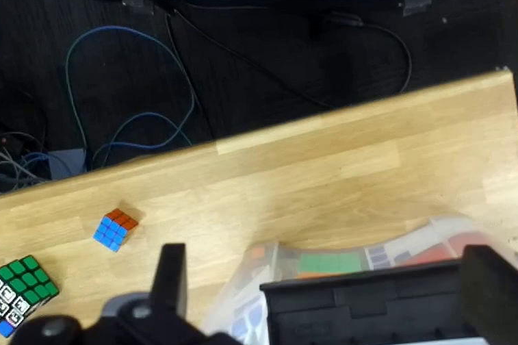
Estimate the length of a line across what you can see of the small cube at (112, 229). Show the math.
Real size ≈ 3.9 cm
Edges: (102, 244), (125, 213)
Size in the image = √((125 - 102)² + (244 - 213)²) = 39 px
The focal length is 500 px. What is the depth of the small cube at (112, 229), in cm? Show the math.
Distance = focal length · real size / size in the image = 500 · 3.9 / 39 = 50.0 cm
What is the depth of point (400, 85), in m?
1.222
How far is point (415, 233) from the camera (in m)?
0.484
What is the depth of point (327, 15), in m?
1.196
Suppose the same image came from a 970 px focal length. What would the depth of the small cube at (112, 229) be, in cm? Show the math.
Distance = focal length · real size / size in the image = 970 · 3.9 / 39 = 97.0 cm
